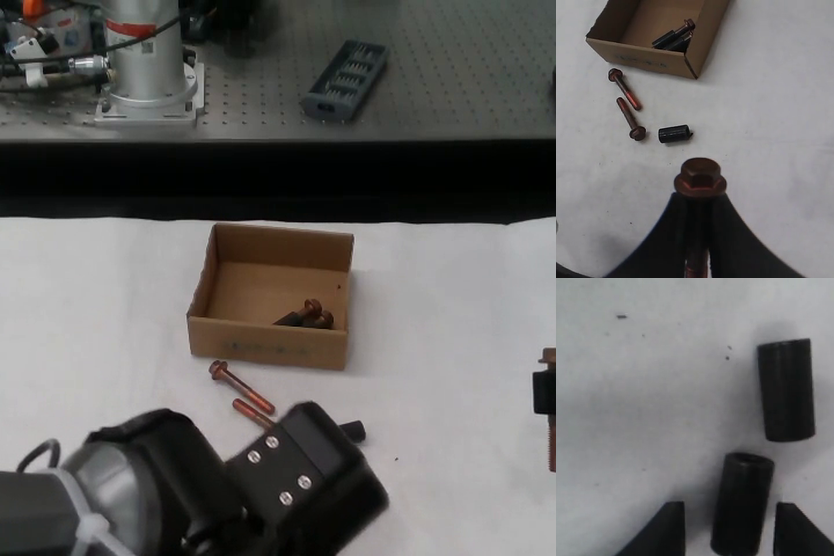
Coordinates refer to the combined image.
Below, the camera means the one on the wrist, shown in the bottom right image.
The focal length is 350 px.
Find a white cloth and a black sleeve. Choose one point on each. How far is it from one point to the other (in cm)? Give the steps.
White cloth: pixel (585, 407), depth ≈ 11.0 cm
Black sleeve: pixel (741, 503), depth ≈ 11.7 cm
Difference in the image plane ≈ 5.8 cm
Depth difference = 11.7 - 11.0 = 0.7 cm
Total distance = √(difference in the image plane² + depth difference²) = √(5.8² + 0.7²) = 5.8 cm
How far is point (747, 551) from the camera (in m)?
0.120
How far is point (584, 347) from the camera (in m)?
0.106
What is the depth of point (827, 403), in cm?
14.1
